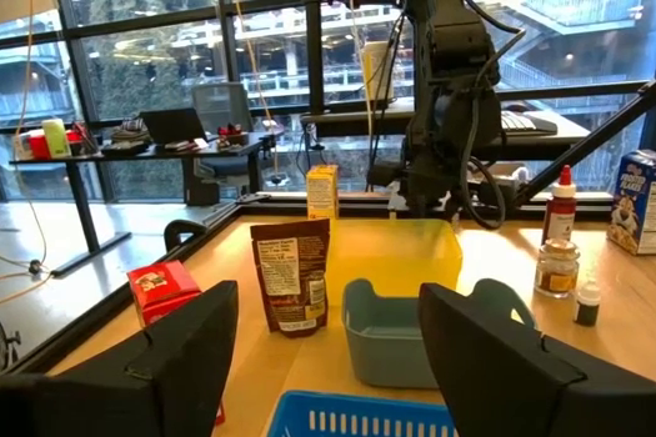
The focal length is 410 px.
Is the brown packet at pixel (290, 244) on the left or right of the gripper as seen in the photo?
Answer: Left.
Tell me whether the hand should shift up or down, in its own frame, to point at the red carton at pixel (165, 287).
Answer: Down.
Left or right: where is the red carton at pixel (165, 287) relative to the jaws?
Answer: Left.
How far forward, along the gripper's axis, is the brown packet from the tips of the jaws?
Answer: Approx. 27.7 cm.
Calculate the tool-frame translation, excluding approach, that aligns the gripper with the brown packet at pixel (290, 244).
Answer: 1.1 cm to the left, then 9.6 cm down.
